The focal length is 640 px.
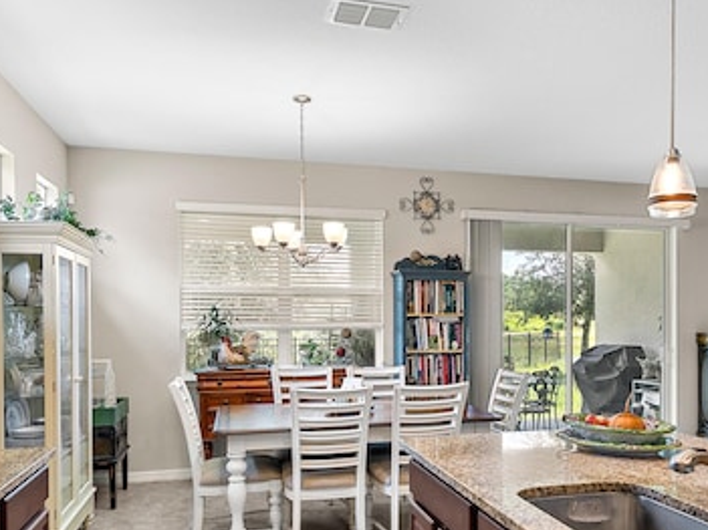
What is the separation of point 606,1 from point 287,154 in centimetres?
327

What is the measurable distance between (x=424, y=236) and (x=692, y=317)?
3106mm

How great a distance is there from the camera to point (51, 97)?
4.40 m

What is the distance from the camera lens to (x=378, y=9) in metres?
3.04

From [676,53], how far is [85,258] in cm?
368

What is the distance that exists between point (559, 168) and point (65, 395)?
4.57 meters

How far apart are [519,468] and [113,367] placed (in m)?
4.37

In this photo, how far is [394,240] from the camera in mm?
6091

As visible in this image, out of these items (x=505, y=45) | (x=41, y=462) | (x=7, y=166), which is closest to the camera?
(x=41, y=462)

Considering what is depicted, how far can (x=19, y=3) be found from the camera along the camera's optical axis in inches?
124

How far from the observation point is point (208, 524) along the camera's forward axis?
13.8 feet

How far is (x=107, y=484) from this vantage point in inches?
208

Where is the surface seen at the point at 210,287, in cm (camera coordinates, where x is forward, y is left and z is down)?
(573, 123, 21)

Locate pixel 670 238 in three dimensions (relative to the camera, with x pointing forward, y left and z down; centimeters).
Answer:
(673, -343, -28)

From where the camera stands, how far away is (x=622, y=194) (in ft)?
21.6

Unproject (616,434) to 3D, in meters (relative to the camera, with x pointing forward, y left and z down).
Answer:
(2.04, -0.88, 0.57)

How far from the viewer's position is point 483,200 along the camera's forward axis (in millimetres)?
6296

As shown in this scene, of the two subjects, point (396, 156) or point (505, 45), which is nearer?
point (505, 45)

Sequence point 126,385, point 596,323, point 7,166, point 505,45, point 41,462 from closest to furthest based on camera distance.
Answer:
point 41,462 < point 505,45 < point 7,166 < point 126,385 < point 596,323

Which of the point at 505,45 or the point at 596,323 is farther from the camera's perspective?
the point at 596,323

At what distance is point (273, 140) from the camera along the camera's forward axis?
5.26 metres

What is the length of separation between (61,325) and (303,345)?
8.31 ft

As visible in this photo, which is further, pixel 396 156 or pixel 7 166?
pixel 396 156
